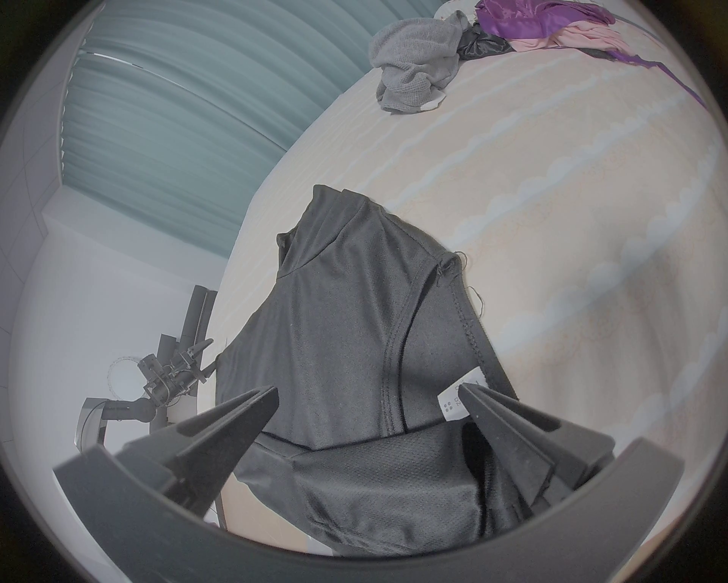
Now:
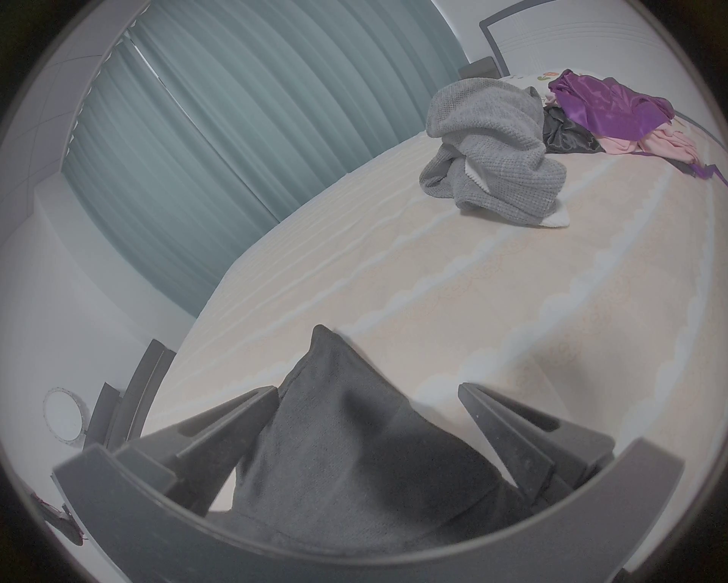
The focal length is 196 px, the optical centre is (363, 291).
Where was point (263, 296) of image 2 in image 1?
[285, 197]
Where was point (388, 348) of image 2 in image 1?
[343, 182]
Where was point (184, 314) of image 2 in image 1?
[216, 257]
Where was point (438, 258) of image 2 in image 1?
[371, 140]
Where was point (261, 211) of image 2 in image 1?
[268, 145]
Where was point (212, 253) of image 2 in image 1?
[231, 195]
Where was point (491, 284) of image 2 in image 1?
[387, 144]
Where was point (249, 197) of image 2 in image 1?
[254, 135]
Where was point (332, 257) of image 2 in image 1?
[325, 158]
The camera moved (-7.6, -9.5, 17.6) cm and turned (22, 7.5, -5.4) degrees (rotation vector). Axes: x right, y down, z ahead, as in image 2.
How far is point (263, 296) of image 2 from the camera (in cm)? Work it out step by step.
Match in image 1: (285, 197)
Lens distortion: too large to triangulate
Depth by eye ≈ 34.8 cm
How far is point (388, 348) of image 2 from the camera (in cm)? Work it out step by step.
Match in image 1: (343, 182)
Lens distortion: too large to triangulate
Depth by eye ≈ 13.6 cm
